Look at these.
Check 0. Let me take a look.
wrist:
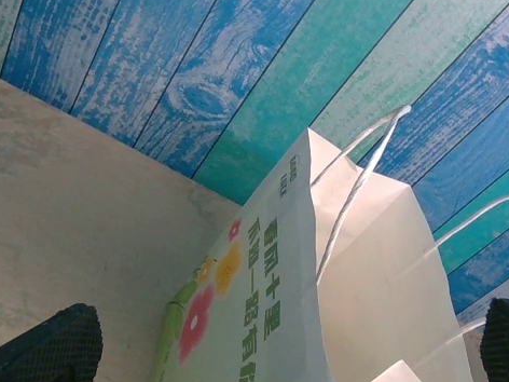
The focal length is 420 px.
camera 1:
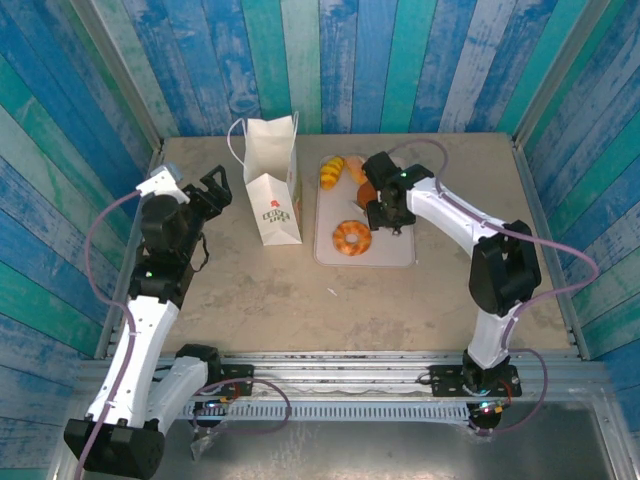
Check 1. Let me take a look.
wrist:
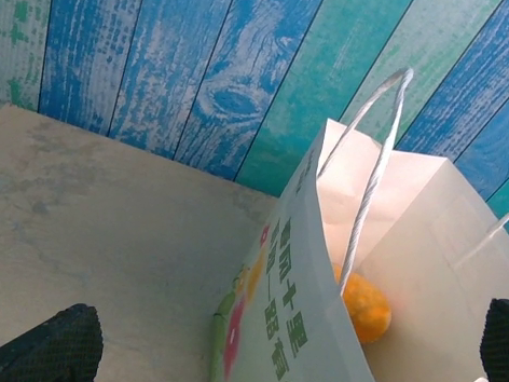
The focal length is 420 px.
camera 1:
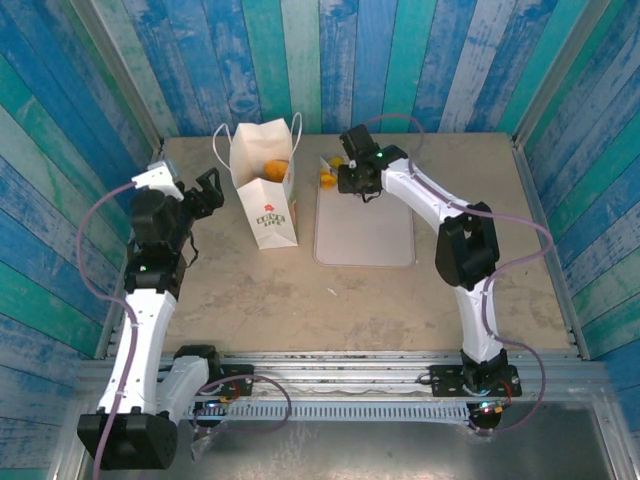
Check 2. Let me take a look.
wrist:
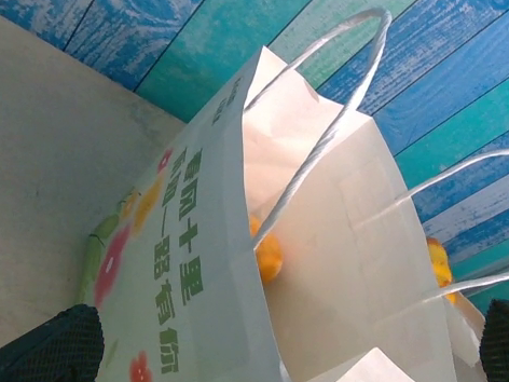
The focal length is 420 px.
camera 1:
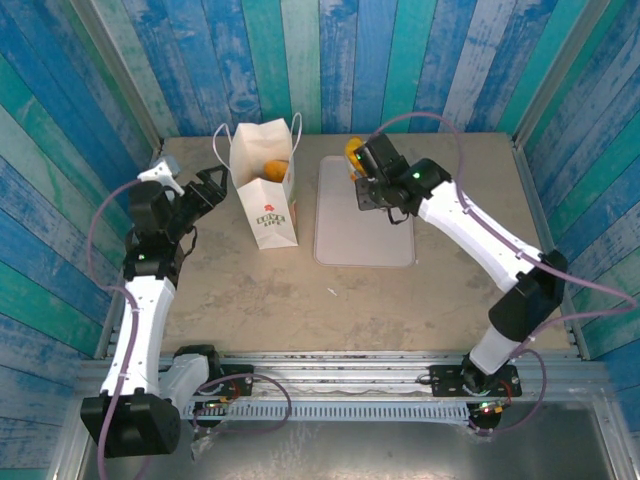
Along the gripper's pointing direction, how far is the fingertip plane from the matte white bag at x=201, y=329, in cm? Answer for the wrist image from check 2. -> about 6cm
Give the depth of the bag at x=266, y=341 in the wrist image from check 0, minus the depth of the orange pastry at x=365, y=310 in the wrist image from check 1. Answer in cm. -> -10cm
